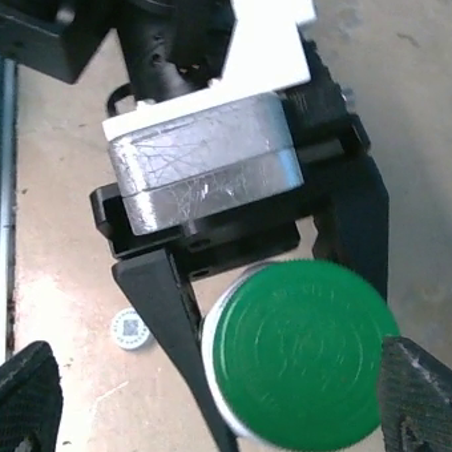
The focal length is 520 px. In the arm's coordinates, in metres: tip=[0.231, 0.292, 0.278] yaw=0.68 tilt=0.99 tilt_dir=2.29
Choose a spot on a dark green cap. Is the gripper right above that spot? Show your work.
Dark green cap: at (298, 352)
Where the gripper would land: (222, 374)
Offset right in the picture: about 0.015 m
Offset up in the picture: about 0.003 m
Picture right, in the arm's axes = (cos(yaw), sin(yaw)) = (cos(0.68), sin(0.68)) = (0.778, 0.629)
Picture up, in the arm's axes = (-sin(yaw), cos(yaw)) = (-0.629, 0.778)
Move = offset right * picture right + offset up * picture up = 0.015 * (0.778, 0.629) + 0.003 * (-0.629, 0.778) = (0.010, 0.012) m
New position = tip + move = (0.231, 0.292) + (0.010, 0.012) = (0.241, 0.304) m
Length of the move = sqrt(0.010^2 + 0.012^2) = 0.016 m
Lined up (within 0.02 m)? 0.016 < 0.02, so yes
